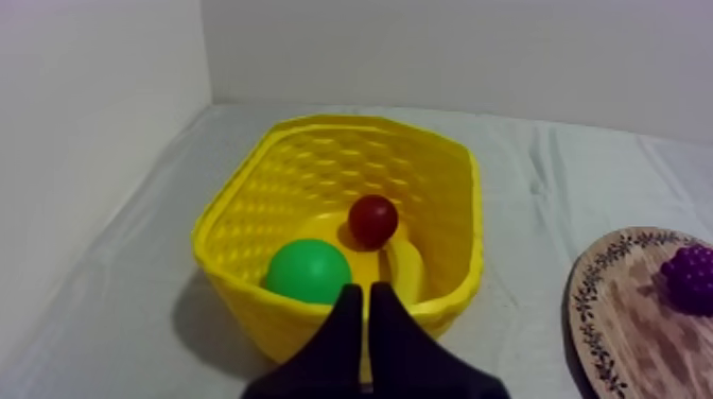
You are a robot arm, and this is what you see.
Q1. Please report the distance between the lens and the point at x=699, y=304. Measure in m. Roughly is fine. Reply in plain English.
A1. I'd say 0.28 meters.

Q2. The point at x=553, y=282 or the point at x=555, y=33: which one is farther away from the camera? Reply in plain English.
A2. I'd go with the point at x=555, y=33.

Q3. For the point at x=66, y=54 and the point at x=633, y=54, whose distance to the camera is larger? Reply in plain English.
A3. the point at x=633, y=54

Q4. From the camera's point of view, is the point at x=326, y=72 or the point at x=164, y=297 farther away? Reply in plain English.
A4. That would be the point at x=326, y=72.

